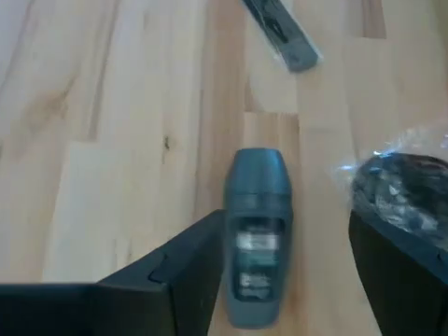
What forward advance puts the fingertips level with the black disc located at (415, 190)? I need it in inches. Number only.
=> 4.5
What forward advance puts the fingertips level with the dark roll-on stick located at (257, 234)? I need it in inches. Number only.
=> 2.3
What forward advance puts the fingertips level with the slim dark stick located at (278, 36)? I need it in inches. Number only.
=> 7.6
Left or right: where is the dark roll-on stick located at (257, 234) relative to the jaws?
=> left
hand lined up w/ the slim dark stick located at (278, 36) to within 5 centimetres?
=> no
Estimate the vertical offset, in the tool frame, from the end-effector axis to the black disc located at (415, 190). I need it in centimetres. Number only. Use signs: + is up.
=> -3.7
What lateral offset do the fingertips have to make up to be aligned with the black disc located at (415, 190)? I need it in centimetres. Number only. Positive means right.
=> +10.3
